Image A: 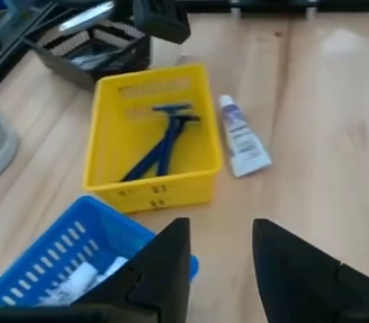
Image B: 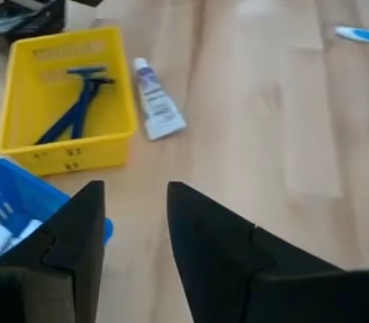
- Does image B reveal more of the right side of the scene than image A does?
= yes
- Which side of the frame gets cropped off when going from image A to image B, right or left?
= left
